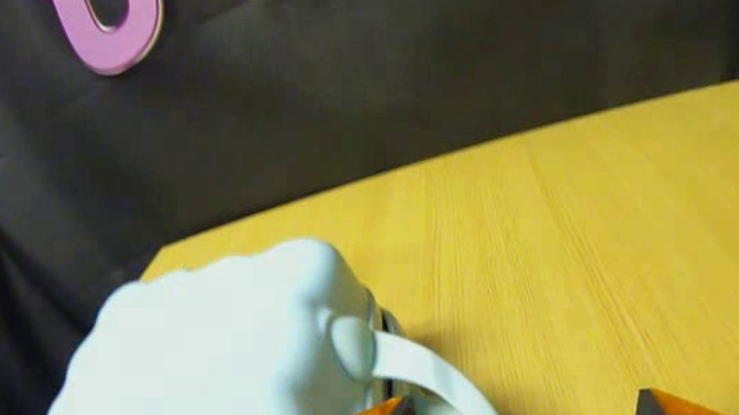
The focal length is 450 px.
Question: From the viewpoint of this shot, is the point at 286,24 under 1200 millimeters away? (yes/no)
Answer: yes

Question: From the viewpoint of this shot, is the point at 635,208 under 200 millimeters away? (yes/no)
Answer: no

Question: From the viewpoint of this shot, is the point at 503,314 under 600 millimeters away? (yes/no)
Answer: yes

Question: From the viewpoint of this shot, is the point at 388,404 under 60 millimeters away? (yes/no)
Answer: no

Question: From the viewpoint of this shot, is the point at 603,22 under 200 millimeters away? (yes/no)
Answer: no

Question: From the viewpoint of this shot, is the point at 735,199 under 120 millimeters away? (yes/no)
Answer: no

